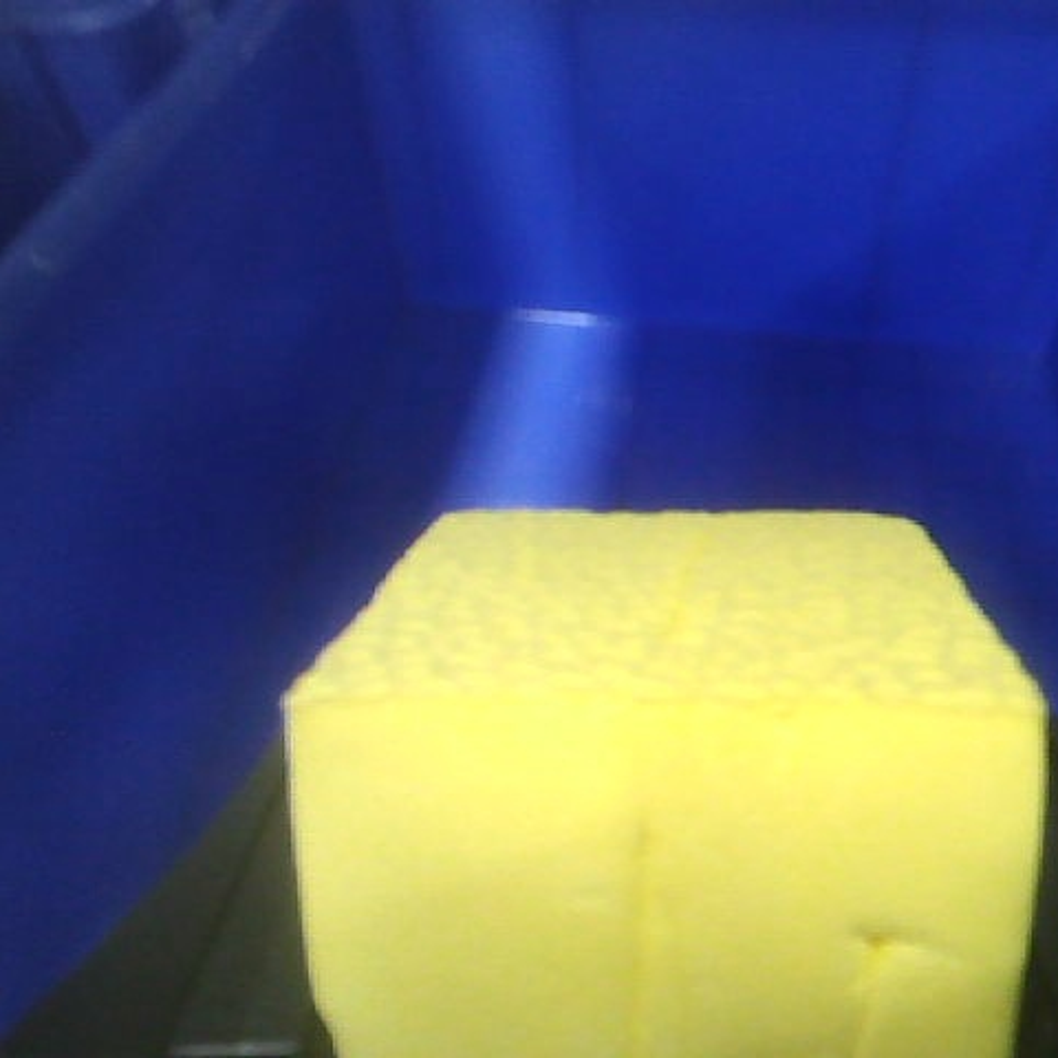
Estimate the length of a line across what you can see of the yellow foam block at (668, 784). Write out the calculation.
Actual size ≈ 5.6 cm
Edge pixels: (287, 784), (1045, 784)
Size in pixels = 1045 - 287 = 758 px
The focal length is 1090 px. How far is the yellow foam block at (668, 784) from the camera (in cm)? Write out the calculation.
Distance from the camera = focal length * actual size / size in pixels = 1090 * 5.6 / 758 = 8.1 cm
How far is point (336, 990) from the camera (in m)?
0.08
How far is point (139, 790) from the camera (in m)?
0.32
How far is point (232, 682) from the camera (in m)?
0.37
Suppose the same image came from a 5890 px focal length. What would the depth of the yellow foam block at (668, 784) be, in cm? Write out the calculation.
Distance from the camera = focal length * actual size / size in pixels = 5890 * 5.6 / 758 = 43.5 cm
